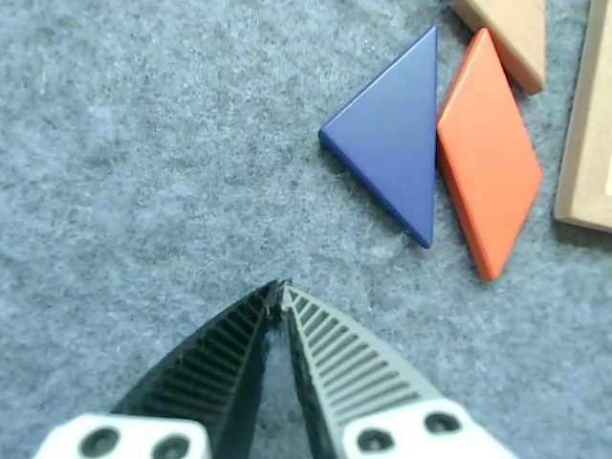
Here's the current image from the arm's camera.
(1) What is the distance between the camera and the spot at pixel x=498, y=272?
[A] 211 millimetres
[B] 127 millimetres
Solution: B
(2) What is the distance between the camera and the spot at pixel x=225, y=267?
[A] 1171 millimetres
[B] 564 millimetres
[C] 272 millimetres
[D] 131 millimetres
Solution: D
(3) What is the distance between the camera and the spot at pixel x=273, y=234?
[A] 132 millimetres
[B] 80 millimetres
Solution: A
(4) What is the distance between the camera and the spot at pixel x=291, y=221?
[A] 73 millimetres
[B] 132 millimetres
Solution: B
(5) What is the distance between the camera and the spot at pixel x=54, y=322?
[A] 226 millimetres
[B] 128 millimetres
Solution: B
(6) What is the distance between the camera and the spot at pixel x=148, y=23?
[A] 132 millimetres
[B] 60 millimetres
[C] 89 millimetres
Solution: A
